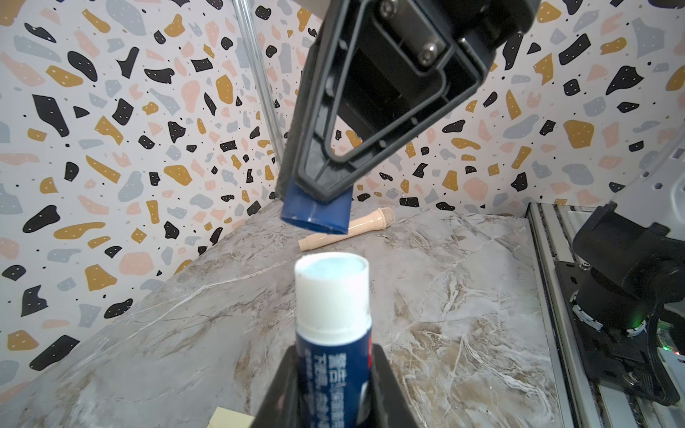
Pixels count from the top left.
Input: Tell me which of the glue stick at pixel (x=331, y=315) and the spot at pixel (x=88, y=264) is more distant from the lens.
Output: spot at pixel (x=88, y=264)
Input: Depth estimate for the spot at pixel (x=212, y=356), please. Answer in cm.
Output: 37.6
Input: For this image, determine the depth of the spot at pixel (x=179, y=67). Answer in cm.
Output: 54.5
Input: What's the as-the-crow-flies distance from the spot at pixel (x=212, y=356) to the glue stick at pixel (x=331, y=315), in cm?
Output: 40.2
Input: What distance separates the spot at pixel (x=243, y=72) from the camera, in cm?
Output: 68.5
